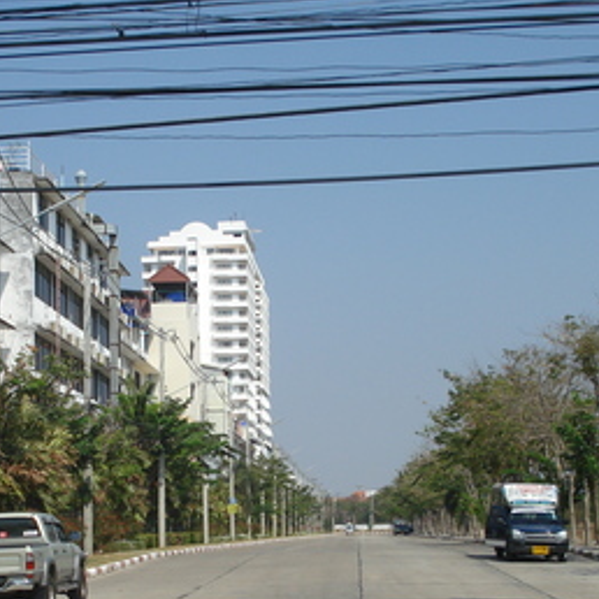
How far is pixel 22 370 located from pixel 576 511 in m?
41.9

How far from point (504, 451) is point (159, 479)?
1833 cm

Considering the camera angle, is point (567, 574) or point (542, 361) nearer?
point (567, 574)

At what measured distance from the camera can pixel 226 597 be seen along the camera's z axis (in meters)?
28.2

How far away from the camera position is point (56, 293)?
198 ft

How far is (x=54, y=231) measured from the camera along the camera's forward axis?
6005 cm

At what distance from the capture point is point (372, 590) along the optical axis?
96.7 ft

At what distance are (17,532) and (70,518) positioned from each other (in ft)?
63.2

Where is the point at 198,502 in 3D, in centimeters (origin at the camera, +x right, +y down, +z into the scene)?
(-581, 1173, 7655)

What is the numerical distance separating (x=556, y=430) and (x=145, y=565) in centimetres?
1637

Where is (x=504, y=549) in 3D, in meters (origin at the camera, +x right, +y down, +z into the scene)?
(6.68, 8.13, 43.68)

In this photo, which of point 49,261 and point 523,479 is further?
point 523,479

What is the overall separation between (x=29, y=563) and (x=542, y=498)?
2521cm

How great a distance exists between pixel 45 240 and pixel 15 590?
33853 mm

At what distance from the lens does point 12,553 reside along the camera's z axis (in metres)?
23.7

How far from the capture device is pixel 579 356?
1813 inches

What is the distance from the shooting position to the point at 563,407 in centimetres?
5398

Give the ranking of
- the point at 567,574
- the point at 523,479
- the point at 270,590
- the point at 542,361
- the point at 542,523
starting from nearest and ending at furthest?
the point at 270,590, the point at 567,574, the point at 542,523, the point at 542,361, the point at 523,479

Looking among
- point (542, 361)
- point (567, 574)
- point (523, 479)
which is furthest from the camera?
point (523, 479)

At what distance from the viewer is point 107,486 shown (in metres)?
47.0

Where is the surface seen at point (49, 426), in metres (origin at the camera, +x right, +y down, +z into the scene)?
(-6.76, 3.42, 35.78)

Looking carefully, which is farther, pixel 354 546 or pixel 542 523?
pixel 354 546

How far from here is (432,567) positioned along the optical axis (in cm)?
3929
